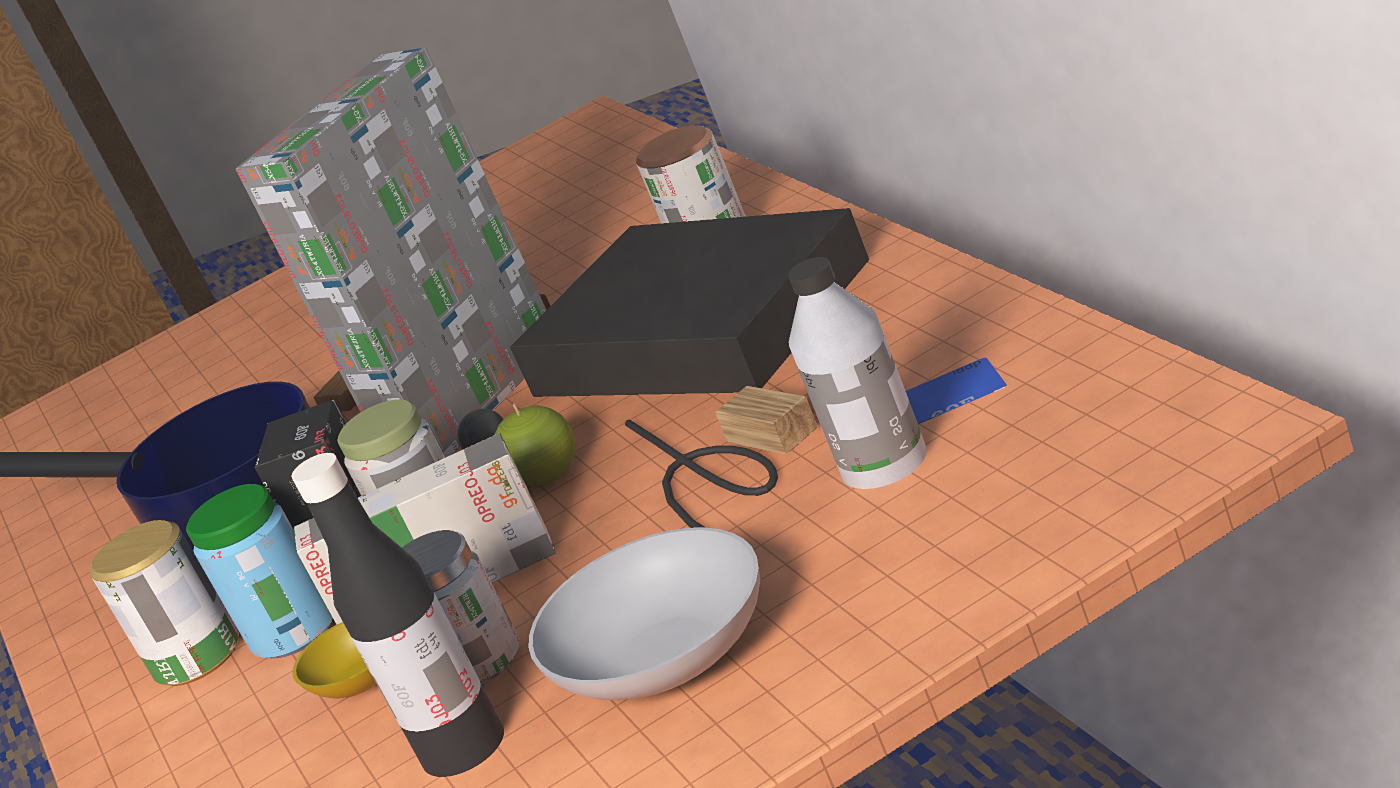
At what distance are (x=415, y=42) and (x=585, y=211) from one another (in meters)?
2.876

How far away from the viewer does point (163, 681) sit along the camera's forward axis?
166.2cm

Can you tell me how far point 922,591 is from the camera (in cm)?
140.8

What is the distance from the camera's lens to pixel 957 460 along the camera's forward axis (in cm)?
153.0

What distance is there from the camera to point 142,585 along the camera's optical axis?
1617 millimetres

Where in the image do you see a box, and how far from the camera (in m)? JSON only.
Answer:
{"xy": [398, 244], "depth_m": 1.788}

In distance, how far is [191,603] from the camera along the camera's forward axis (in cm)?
164.0

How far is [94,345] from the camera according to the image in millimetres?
3448

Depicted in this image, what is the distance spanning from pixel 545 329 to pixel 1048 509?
1.862 feet

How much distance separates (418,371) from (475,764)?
0.470 meters

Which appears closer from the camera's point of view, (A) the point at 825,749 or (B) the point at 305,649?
(A) the point at 825,749

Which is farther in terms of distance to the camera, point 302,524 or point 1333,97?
point 302,524

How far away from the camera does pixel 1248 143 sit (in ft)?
5.147

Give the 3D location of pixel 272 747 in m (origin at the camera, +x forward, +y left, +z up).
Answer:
(1.538, 0.303, -0.251)

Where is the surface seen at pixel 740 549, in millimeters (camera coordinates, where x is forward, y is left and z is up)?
(1462, -27, -105)

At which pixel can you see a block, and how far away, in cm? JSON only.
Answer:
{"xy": [766, 419], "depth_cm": 162.0}

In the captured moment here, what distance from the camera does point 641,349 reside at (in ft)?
5.798

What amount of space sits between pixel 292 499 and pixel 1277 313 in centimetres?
76.7
